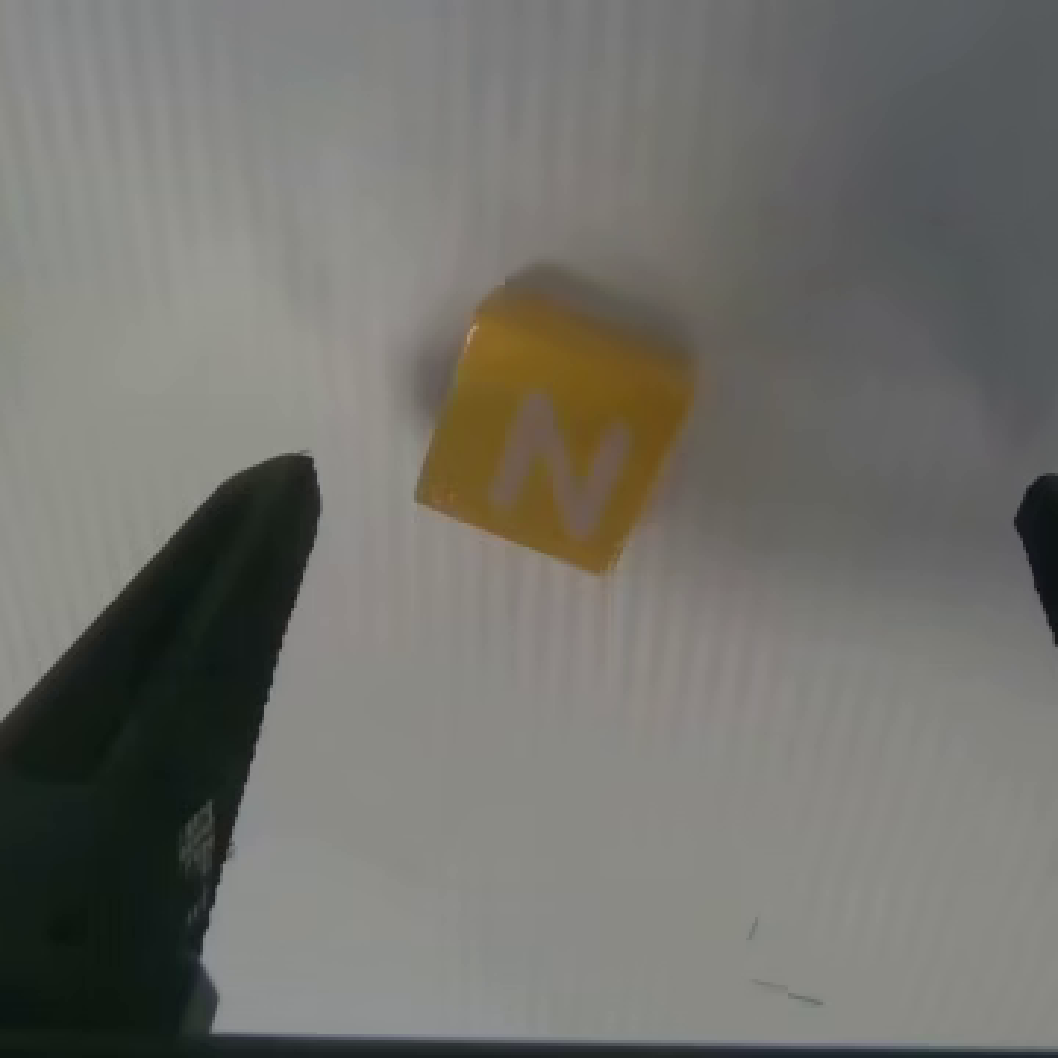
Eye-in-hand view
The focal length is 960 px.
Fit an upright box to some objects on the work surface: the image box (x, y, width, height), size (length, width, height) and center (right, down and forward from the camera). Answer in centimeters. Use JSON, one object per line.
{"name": "orange letter block", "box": [417, 288, 274, 285], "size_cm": [3.0, 2.9, 1.6], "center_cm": [0.4, -1.4, 13.1]}

